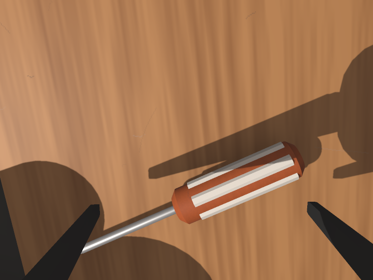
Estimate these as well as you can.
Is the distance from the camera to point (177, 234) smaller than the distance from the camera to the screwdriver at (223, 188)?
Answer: nope
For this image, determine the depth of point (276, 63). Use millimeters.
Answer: approximately 144 mm
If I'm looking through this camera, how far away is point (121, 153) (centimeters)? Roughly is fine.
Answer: approximately 15 cm
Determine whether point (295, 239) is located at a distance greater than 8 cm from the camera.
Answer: yep
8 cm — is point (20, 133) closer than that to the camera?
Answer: nope
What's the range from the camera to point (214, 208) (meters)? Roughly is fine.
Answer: approximately 0.14 m
